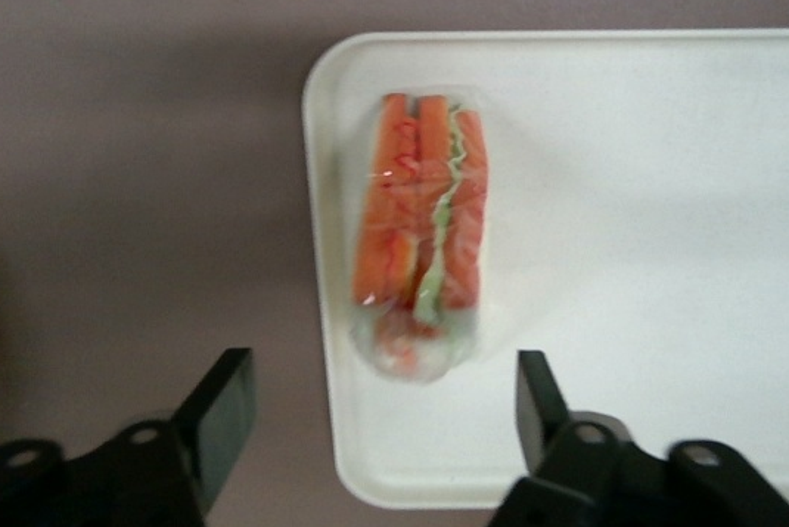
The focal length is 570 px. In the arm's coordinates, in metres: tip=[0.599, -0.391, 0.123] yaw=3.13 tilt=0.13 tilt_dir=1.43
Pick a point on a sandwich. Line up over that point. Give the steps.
Sandwich: at (421, 222)
Spot straight below the gripper: (394, 324)
Gap right in the image ≈ 0.008 m
Gap up in the image ≈ 0.025 m
Image right, in the arm's axes = (cos(yaw), sin(yaw)) = (cos(3.13), sin(3.13)) = (-1.000, 0.012)
Image up, in the arm's axes = (-sin(yaw), cos(yaw)) = (-0.012, -1.000)
Move = gap right · image right + gap up · image up = 0.008 · (-1.000, 0.012) + 0.025 · (-0.012, -1.000) = (-0.008, -0.025) m
Target = tip + move = (0.599, -0.391) + (-0.008, -0.025) = (0.591, -0.416) m
Length of the move = √((-0.008)² + (-0.025)²) = 0.026 m
Lined up before moving (within 0.02 m)? 0.026 ≥ 0.02, so no
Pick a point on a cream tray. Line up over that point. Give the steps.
Cream tray: at (693, 266)
Spot straight below the gripper: (394, 324)
Gap right in the image ≈ 0.143 m
Gap up in the image ≈ -0.029 m (measured parallel to the ground, though from here the point appears above the landing spot)
Image right, in the arm's axes = (cos(yaw), sin(yaw)) = (cos(3.13), sin(3.13)) = (-1.000, 0.012)
Image up, in the arm's axes = (-sin(yaw), cos(yaw)) = (-0.012, -1.000)
Move = gap right · image right + gap up · image up = 0.143 · (-1.000, 0.012) + (-0.029) · (-0.012, -1.000) = (-0.143, 0.031) m
Target = tip + move = (0.599, -0.391) + (-0.143, 0.031) = (0.456, -0.360) m
Length of the move = √((-0.143)² + 0.031²) = 0.146 m
Lined up before moving (within 0.02 m)? 0.146 ≥ 0.02, so no
